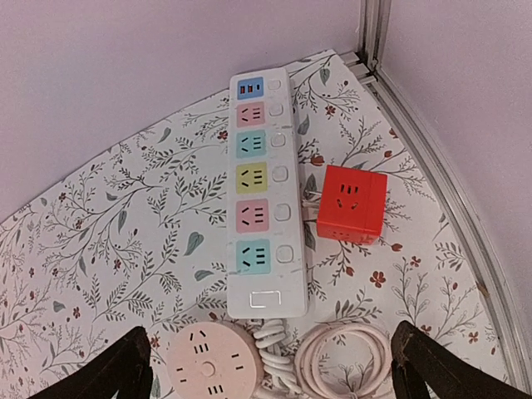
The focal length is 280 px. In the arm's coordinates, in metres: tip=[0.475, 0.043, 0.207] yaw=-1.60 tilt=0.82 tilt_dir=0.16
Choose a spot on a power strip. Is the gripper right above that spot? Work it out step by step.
Power strip: pixel (267, 278)
Going straight down, the gripper lands at: (306, 316)
Error right in the image ≈ -0.034 m
Error up in the image ≈ 0.038 m
Image right, in the arm's axes = (cos(yaw), sin(yaw)) = (cos(-1.60), sin(-1.60)) = (-0.029, -1.000)
Image up, in the arm's axes = (-sin(yaw), cos(yaw)) = (1.000, -0.029)
Move = error right × image right + error up × image up = -0.034 × (-0.029, -1.000) + 0.038 × (1.000, -0.029) = (0.039, 0.033) m
New position = tip + move = (0.475, 0.043) + (0.039, 0.033) = (0.514, 0.076) m
Length of the move = √(0.039² + 0.033²) = 0.051 m
Lined up (within 0.02 m)? 0.051 ≥ 0.02, so no
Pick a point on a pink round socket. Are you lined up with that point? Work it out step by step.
Pink round socket: pixel (213, 362)
Going straight down, the gripper lands at: (306, 316)
Error right in the image ≈ -0.090 m
Error up in the image ≈ -0.047 m
Image right, in the arm's axes = (cos(yaw), sin(yaw)) = (cos(-1.60), sin(-1.60)) = (-0.029, -1.000)
Image up, in the arm's axes = (-sin(yaw), cos(yaw)) = (1.000, -0.029)
Move = error right × image right + error up × image up = -0.090 × (-0.029, -1.000) + (-0.047) × (1.000, -0.029) = (-0.044, 0.091) m
New position = tip + move = (0.475, 0.043) + (-0.044, 0.091) = (0.431, 0.134) m
Length of the move = √((-0.044)² + 0.091²) = 0.101 m
Lined up (within 0.02 m)? 0.101 ≥ 0.02, so no
